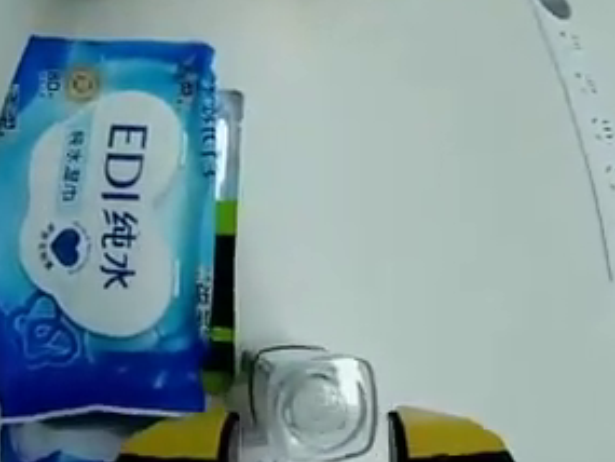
how far away is the point at (35, 294) from the camera in this shot
(in centimetres) Leave out the unit. 17.2
Could you work out the distance between the point at (311, 178) and the point at (76, 57), in centimetres? Leave out the unit. 14.1
How far from the camera would you say the point at (471, 439) is, in centimetres? Leave out the unit. 8.8
